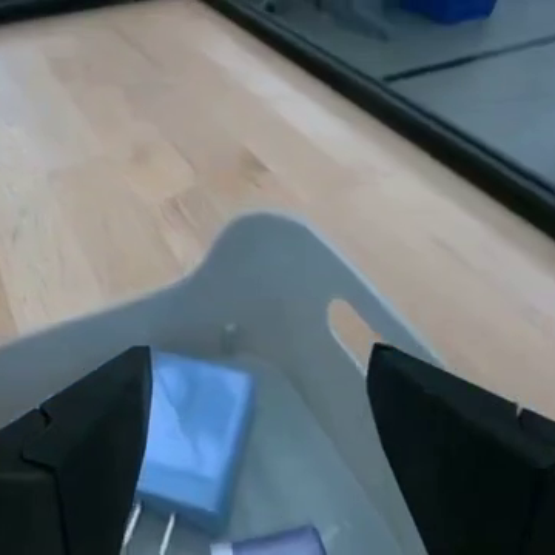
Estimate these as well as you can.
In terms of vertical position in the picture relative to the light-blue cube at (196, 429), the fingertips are further up.
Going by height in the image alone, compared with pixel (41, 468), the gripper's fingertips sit higher.
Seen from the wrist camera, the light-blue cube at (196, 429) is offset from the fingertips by 1.6 centimetres to the left.
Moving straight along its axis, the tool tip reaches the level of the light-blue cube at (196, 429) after 5.5 centimetres.
